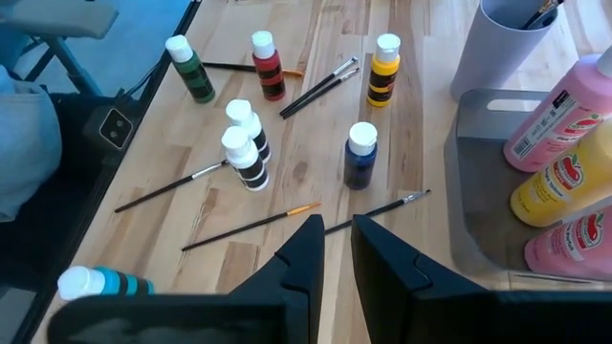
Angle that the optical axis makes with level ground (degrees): 63°
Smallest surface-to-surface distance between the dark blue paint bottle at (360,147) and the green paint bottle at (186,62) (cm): 22.4 cm
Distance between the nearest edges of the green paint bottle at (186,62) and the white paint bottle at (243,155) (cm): 14.0 cm
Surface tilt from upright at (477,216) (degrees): 87°
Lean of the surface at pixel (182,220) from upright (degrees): 90°
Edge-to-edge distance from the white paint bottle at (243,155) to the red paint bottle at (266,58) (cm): 11.3 cm
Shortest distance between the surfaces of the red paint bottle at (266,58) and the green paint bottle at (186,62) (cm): 7.2 cm
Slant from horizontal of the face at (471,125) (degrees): 86°
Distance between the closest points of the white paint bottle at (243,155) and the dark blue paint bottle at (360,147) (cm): 8.9 cm
